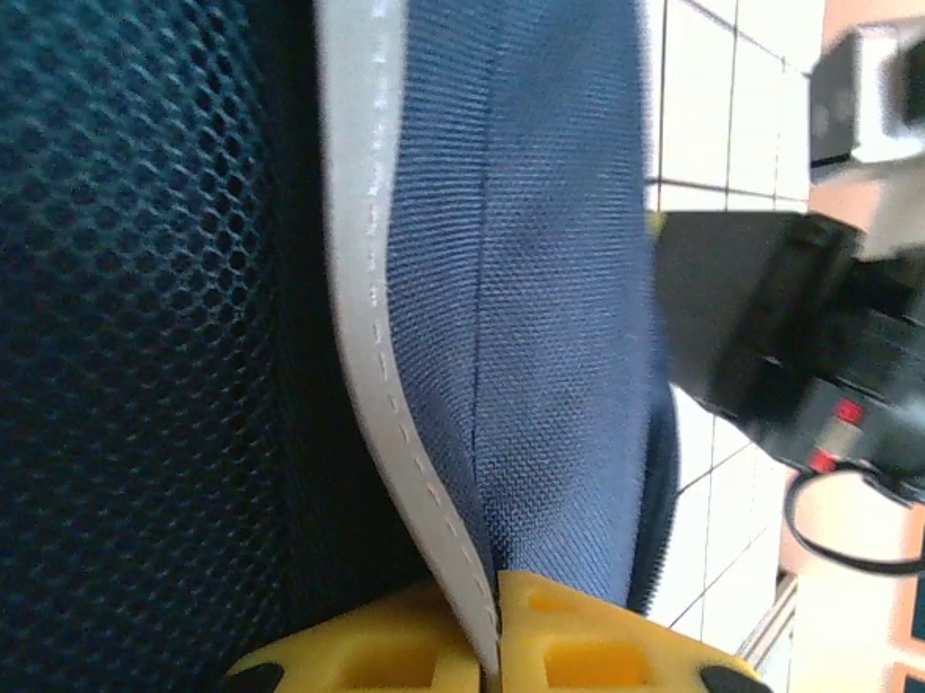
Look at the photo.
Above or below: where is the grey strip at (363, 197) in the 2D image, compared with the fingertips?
above

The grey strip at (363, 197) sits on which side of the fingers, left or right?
left

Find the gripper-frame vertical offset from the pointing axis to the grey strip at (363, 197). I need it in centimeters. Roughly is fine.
up by 6 centimetres

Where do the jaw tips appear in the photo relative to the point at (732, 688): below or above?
above

